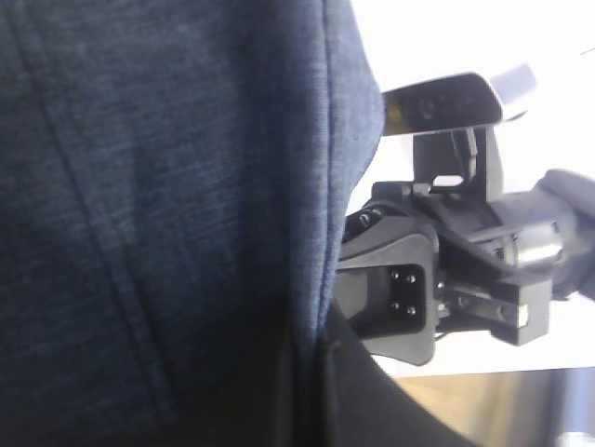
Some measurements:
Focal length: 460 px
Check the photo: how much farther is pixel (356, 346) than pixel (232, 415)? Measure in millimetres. Looks like 22 millimeters.
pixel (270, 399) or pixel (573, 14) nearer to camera That would be pixel (270, 399).
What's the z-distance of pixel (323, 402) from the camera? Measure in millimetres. 73 millimeters from the camera.
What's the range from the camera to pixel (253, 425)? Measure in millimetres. Depth: 65 millimeters.
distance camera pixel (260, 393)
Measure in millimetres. Depth: 75 millimeters.
